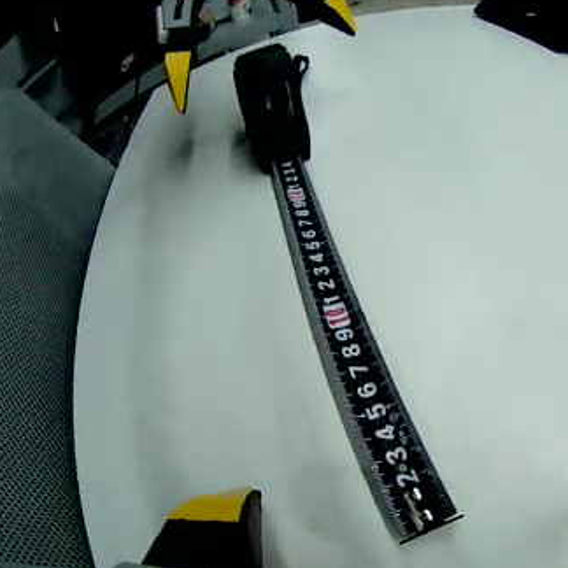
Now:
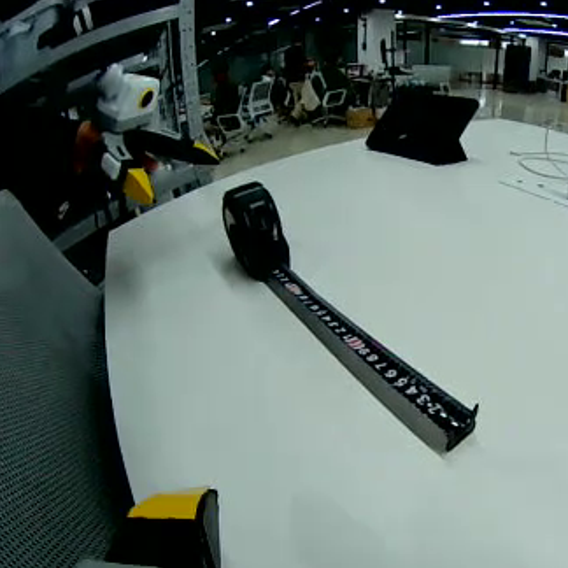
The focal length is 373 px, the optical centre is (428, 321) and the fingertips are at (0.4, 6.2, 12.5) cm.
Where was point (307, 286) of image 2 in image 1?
[313, 193]
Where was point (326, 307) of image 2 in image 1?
[320, 228]
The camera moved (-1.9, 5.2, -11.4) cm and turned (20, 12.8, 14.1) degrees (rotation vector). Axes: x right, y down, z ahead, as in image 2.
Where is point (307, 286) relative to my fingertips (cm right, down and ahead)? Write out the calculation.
In image 1: (313, 193)
Lens distortion: large, but it has little effect on this depth
Without the rotation = (313, 193) rotated by (-20, -12.8, -14.1) degrees = (207, 365)
Shift in x = 207 - 307 = -100 px
Pixels from centre = 207 - 428 = -221 px
Depth = (focal length × move right - pixels from centre × move ahead) / shift = (373 × (-1.9) - (-221) × (-11.4)) / (-100) = (-708.7 - 2519.4) / (-100) = -3228.1 / (-100) = 32.3 cm
Right of the camera ≈ -10.9 cm
Down from the camera ≈ -3.2 cm
Offset = (right, down, depth) - fingertips = (-10.9, -3.2, 32.3) - (0.4, 6.2, 12.5) = (-11.3, -9.4, 19.8) cm
If I closed now, would that point be between the fingertips? no
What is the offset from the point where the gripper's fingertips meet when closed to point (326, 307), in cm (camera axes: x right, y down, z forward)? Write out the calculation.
In image 1: (320, 228)
Lens distortion: small
Without the rotation = (320, 228) rotated by (-20, -12.8, -14.1) degrees = (219, 399)
Shift in x = 219 - 326 = -107 px
Pixels from centre = 219 - 428 = -209 px
Depth = (focal length × move right - pixels from centre × move ahead) / shift = (373 × (-1.9) - (-209) × (-11.4)) / (-107) = (-708.7 - 2382.6) / (-107) = -3091.3 / (-107) = 28.9 cm
Right of the camera ≈ -8.1 cm
Down from the camera ≈ -1.1 cm
Offset = (right, down, depth) - fingertips = (-8.1, -1.1, 28.9) - (0.4, 6.2, 12.5) = (-8.5, -7.3, 16.4) cm
If I closed now, would that point be between the fingertips? no
